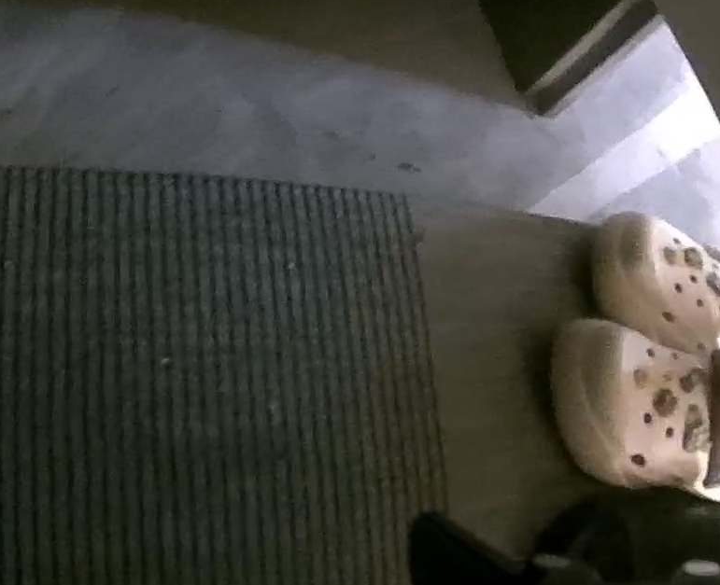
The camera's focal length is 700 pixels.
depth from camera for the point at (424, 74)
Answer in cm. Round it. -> 56
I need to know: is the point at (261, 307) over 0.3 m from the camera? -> Yes.
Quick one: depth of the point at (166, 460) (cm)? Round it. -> 35
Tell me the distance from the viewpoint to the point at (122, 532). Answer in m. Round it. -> 0.33
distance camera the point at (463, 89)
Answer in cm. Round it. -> 58
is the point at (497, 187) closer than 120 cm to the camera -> Yes.
